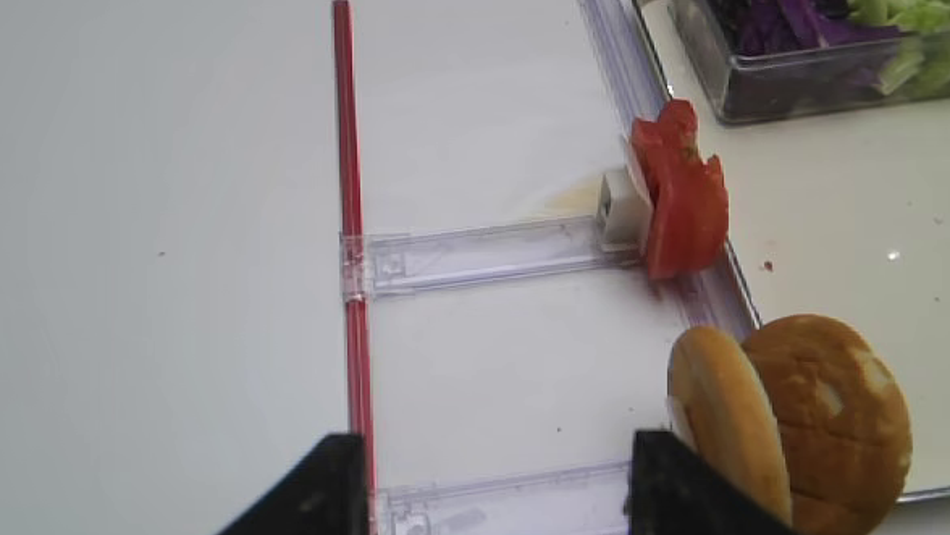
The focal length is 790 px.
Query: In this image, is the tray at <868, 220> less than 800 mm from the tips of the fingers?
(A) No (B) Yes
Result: (B)
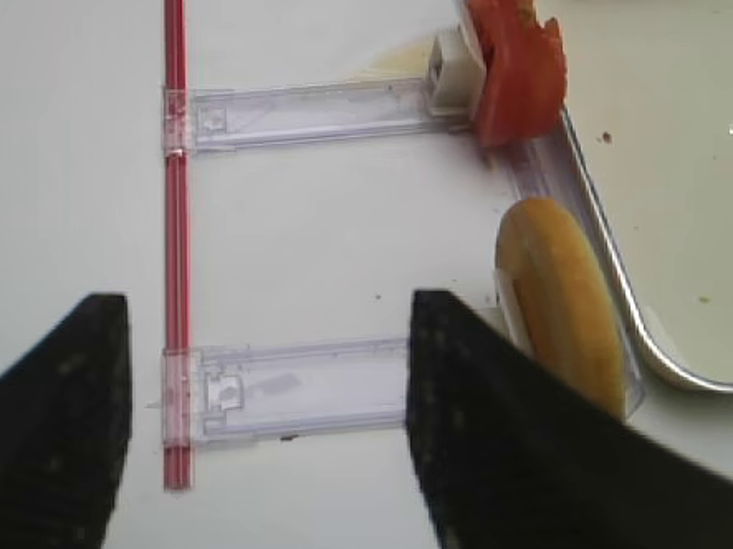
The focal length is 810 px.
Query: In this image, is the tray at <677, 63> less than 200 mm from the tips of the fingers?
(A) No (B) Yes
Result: (A)
